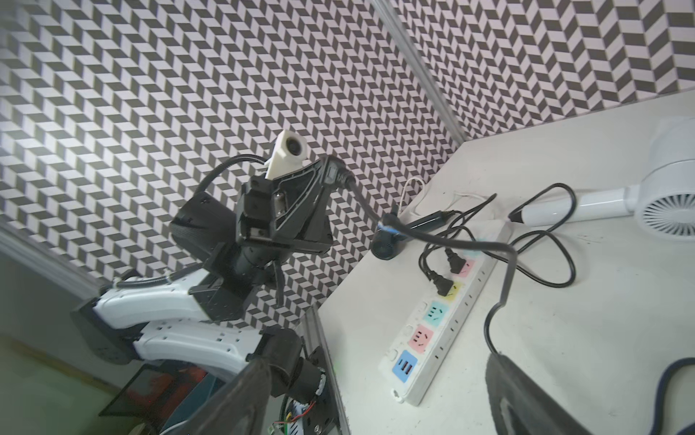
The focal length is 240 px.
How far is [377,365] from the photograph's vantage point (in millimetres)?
409

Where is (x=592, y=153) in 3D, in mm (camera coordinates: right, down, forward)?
(366, -111, 391)

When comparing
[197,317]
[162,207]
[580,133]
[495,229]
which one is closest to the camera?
[197,317]

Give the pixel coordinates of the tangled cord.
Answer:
[469,245]

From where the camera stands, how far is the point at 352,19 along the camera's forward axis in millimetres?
664

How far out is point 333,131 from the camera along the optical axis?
0.69 m

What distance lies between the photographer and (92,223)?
0.52 meters

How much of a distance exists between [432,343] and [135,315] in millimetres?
438

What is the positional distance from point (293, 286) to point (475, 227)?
52.3cm

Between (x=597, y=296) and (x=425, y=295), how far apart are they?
0.691 ft

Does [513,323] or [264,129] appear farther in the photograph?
[264,129]

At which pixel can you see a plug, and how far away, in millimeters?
(347,178), 231 millimeters

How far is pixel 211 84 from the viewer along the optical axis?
22.18 inches

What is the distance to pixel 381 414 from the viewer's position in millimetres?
347

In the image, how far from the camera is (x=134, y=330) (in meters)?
0.39

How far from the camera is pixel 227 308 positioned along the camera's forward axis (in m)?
0.33

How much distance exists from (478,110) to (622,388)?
0.66 meters

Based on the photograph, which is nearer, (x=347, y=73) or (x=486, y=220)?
(x=486, y=220)

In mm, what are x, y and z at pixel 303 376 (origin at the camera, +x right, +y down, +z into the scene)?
(-110, 251, 434)
